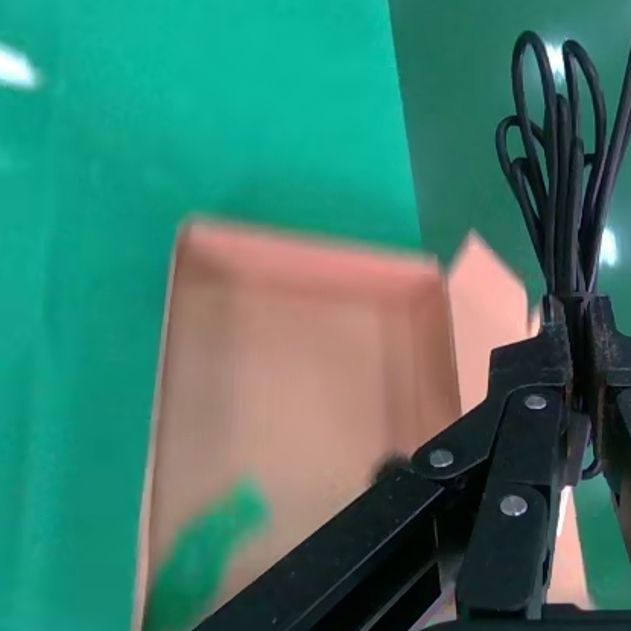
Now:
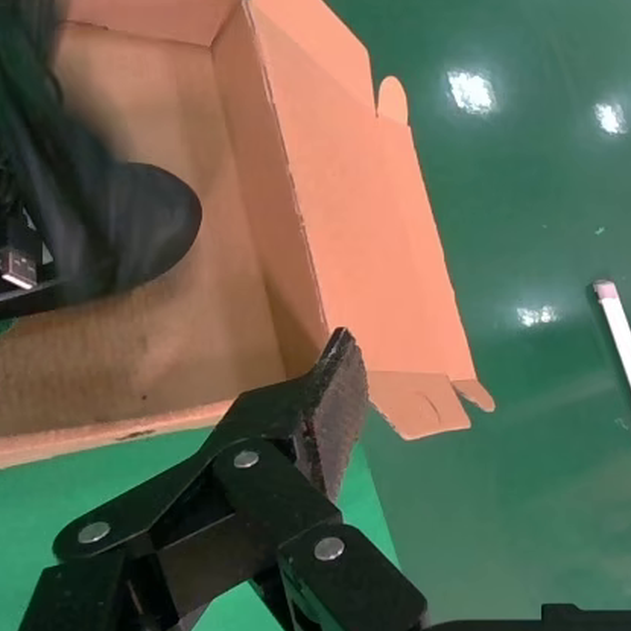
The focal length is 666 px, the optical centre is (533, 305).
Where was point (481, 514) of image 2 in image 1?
out of view
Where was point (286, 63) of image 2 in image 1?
[469, 321]
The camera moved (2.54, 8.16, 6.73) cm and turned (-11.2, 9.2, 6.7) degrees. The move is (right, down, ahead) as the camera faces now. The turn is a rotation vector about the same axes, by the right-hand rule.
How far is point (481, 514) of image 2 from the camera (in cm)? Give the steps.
Same point in image 1: out of view, so can't triangulate
Depth by eye ~ 145.3 cm
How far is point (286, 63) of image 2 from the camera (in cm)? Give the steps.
Same point in image 1: (469, 321)
Lens distortion: small
Without the rotation = (469, 321) rotated by (11.2, -9.2, -6.7) degrees = (351, 202)
Disparity in y = 202 - 63 = 139 px
Pixels from centre = 202 - 305 = -103 px
Depth = (focal length * move down - pixels from centre * move ahead) / disparity = (666 * 8.16 - (-103) * 6.73) / 139 = (5434.56 - (-693.19)) / 139 = 6127.75 / 139 = 44.1 cm
